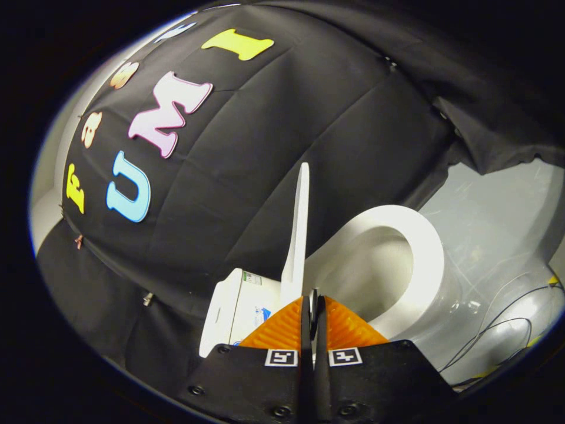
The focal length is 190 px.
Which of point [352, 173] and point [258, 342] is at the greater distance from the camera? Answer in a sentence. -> Point [352, 173] is more distant.
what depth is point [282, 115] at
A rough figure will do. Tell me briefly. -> Maybe 605 mm.
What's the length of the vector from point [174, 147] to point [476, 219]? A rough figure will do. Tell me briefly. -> Estimated: 1180 mm.
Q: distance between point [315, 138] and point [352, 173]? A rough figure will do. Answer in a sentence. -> They're about 209 mm apart.
